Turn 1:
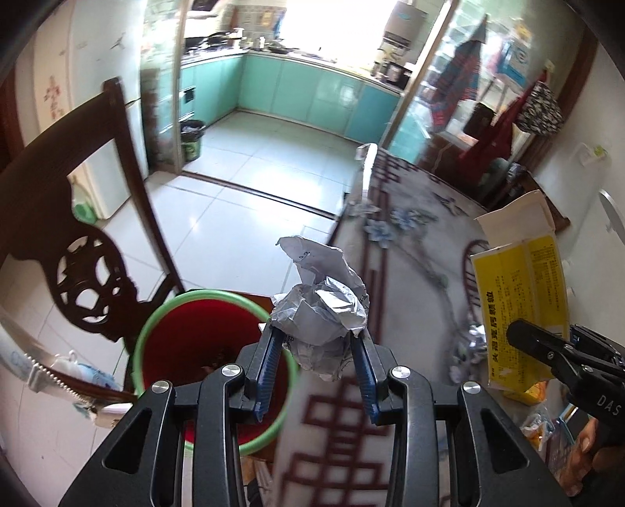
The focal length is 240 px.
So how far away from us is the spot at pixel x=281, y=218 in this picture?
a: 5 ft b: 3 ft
a

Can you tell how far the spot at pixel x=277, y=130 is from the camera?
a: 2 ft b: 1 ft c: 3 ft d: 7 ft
d

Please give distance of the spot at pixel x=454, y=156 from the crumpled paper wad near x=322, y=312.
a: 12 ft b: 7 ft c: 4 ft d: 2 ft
c

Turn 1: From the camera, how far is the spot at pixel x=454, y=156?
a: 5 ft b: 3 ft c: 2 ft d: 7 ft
b

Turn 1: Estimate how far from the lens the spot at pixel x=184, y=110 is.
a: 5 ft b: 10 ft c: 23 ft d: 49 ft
a

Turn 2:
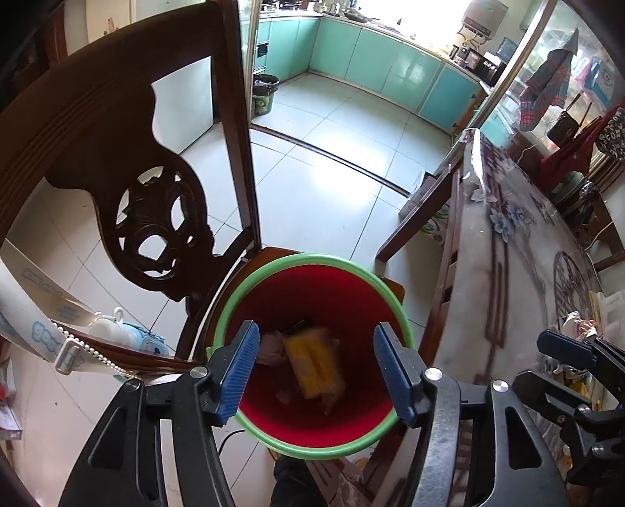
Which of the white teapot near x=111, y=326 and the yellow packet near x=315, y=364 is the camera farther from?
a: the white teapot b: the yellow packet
b

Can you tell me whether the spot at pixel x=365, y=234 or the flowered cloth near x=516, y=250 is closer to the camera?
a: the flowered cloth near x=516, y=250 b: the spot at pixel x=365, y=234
a

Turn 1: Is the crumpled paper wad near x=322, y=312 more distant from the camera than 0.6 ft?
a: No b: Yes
a

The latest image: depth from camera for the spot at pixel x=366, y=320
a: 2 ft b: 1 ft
b

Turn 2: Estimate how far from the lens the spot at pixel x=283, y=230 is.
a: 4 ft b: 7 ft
a

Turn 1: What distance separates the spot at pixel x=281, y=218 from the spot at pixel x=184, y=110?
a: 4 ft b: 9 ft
a

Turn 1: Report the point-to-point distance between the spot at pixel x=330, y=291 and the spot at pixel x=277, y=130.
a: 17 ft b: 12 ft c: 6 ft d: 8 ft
d

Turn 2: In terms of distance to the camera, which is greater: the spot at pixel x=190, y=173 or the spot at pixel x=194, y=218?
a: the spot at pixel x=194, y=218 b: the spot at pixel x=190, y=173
a

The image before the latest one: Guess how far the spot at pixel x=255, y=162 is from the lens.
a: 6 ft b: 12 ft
a

